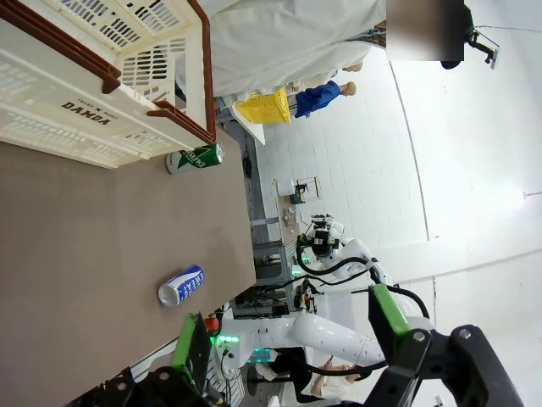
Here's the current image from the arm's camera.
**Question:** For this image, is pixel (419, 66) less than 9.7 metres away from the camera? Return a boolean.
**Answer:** True

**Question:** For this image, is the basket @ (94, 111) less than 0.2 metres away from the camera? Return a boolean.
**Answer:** False

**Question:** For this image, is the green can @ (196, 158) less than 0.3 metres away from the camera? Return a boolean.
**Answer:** False

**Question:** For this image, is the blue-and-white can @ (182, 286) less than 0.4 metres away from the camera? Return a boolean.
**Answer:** False

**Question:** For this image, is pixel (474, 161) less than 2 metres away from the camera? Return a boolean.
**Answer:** False

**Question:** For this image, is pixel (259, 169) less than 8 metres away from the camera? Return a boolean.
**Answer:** True

